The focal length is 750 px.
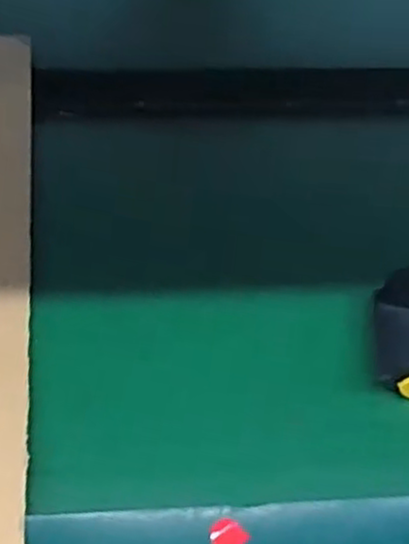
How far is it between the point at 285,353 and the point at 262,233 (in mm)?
91

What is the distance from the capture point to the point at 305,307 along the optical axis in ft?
1.45

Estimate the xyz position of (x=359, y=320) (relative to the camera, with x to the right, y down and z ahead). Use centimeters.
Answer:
(8.8, 2.9, 43.7)

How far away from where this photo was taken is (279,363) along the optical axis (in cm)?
41.7

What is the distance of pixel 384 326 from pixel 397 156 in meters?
0.18

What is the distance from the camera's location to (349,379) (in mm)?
414

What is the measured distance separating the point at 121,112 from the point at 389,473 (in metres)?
0.30

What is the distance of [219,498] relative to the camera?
37.1cm

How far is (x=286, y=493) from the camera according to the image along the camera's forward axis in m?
0.38

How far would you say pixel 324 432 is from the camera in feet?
1.30

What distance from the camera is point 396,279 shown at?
44.3cm

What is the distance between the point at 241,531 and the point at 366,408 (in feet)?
0.34

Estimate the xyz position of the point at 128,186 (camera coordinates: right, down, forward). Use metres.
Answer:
(-0.048, -0.053, 0.480)

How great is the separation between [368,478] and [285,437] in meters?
0.05

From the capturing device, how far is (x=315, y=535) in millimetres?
351

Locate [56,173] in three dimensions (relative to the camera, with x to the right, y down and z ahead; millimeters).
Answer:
(-96, -63, 489)

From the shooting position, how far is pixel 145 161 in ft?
1.63
